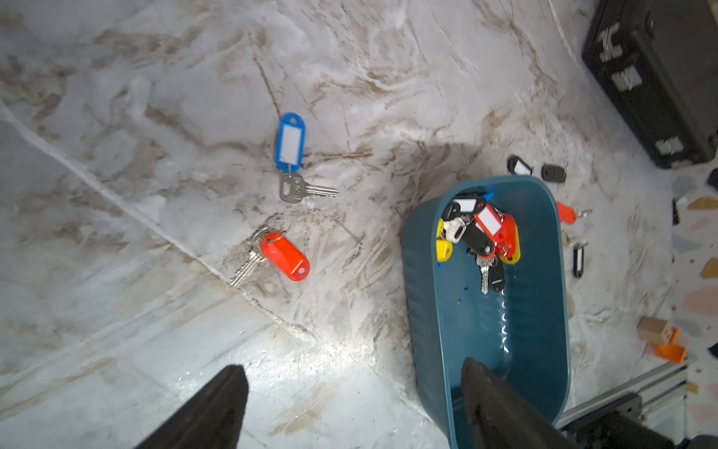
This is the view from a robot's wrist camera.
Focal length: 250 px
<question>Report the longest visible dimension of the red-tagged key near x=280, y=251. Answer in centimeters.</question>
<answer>4.7 cm.</answer>
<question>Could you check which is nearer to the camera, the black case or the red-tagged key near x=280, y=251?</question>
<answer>The red-tagged key.</answer>
